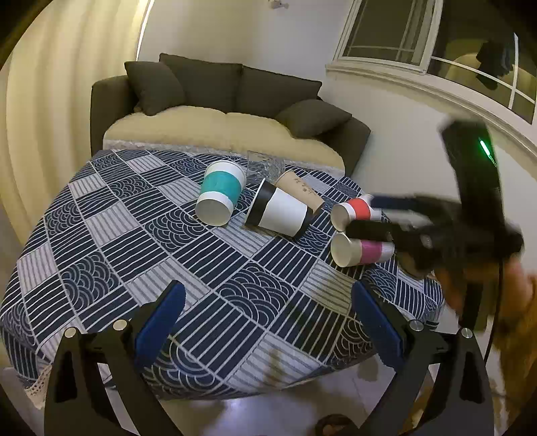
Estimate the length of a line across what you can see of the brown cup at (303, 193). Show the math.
True size ≈ 8.8 cm
Endpoints: (281, 176), (320, 206)
Apparent size = √((320 - 281)² + (206 - 176)²) = 49 px
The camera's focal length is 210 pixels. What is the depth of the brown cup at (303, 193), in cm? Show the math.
Distance = focal length · true size / apparent size = 210 · 8.8 / 49 = 37.7 cm
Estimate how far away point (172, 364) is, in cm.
14.3
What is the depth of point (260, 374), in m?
0.163
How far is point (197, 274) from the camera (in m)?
0.233
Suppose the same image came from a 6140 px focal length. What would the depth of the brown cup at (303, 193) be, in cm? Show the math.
Distance = focal length · true size / apparent size = 6140 · 8.8 / 49 = 1102.7 cm
